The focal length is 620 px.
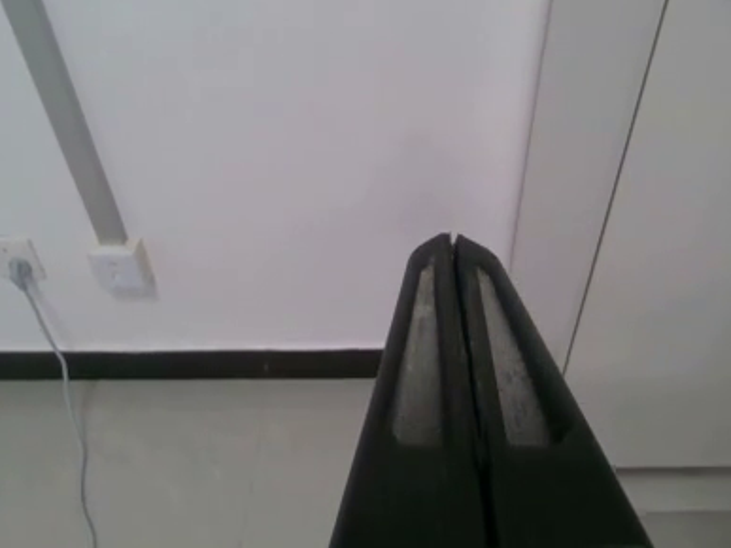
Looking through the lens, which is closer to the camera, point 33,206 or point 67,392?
point 33,206

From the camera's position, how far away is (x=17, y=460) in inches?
31.41

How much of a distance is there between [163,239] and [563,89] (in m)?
0.47

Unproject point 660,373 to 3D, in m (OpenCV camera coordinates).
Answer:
(0.267, 0.090, 0.540)

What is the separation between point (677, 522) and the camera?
0.73 m

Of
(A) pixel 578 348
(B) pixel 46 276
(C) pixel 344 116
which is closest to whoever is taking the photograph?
(A) pixel 578 348

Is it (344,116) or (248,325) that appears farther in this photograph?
(248,325)

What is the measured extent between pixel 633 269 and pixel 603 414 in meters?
0.20

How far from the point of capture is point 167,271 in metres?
0.75

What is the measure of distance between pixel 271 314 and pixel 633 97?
1.784 feet

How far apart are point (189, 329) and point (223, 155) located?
10.67 inches

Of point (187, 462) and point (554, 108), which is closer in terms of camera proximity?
point (554, 108)

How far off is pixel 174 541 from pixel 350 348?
315mm

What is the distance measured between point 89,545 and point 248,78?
563mm

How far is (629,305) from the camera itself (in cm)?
47.9

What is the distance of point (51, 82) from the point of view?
58.9 centimetres

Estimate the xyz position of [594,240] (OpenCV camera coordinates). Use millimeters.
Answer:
(166, -24, 441)

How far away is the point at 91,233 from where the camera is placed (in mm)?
716

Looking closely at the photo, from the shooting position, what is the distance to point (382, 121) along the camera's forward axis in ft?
2.05

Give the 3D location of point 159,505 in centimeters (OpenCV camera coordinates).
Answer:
(-25.3, 28.3, 75.5)

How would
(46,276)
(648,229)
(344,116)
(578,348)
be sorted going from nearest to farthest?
(648,229), (578,348), (344,116), (46,276)

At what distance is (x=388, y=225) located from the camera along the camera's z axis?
0.71 m

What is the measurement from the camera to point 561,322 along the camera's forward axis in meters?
0.53
